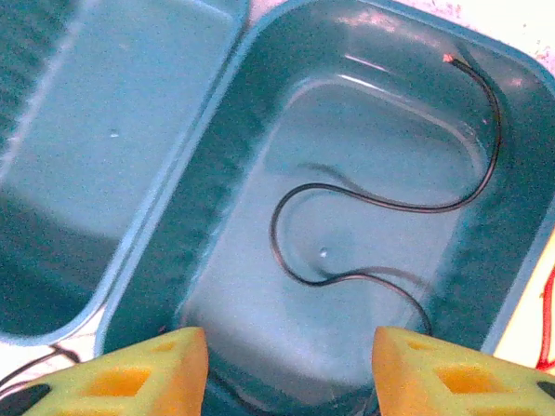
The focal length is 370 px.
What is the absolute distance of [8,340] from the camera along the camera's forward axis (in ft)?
0.60

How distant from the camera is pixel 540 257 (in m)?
0.15

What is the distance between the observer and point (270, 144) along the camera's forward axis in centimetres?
23.6

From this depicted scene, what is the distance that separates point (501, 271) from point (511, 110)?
8.2 cm

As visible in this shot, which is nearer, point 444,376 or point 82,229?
point 444,376

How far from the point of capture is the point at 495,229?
187mm

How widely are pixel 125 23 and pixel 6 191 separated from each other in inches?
5.78

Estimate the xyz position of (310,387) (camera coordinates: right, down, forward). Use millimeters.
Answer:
(20, 109, 218)

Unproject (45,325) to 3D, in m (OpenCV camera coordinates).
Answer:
(-0.125, 0.063, 0.195)

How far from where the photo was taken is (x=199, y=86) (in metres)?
0.25

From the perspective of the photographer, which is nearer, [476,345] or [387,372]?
[387,372]

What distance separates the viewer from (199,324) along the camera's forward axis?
0.23 meters

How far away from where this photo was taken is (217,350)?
0.23 m

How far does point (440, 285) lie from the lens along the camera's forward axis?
210 mm

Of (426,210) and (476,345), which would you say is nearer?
(476,345)

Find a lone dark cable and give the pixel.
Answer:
(385, 203)

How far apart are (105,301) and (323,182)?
0.14 meters

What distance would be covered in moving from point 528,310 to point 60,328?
0.706ft
